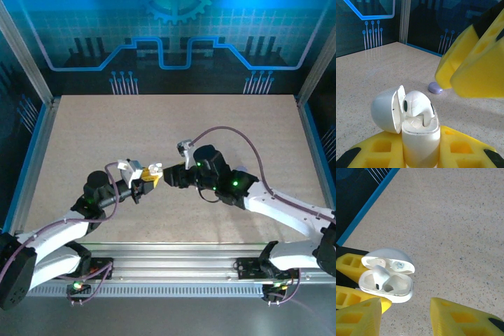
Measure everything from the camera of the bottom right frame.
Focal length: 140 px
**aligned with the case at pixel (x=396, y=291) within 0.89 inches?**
yes

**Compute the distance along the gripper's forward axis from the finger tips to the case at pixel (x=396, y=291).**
1.9 centimeters

